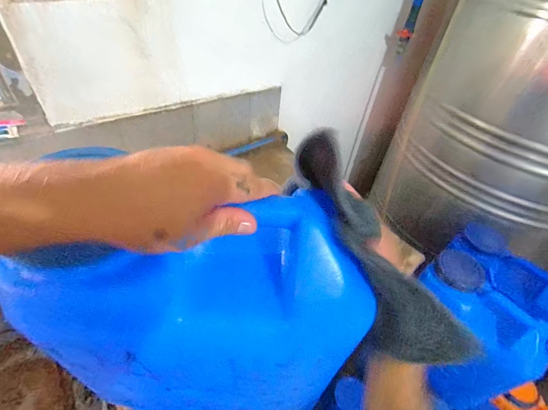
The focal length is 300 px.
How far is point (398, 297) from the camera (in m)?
0.232
